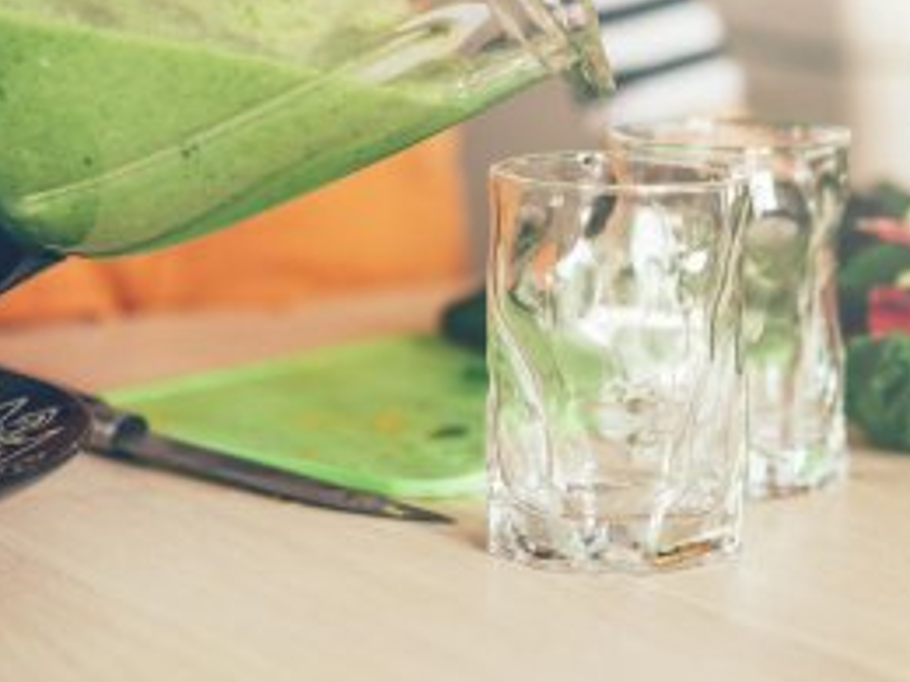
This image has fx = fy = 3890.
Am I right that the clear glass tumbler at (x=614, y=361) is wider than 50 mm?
Yes
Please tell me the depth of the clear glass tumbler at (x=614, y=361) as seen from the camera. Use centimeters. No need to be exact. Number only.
109
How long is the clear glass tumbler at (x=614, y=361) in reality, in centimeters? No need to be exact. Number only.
12
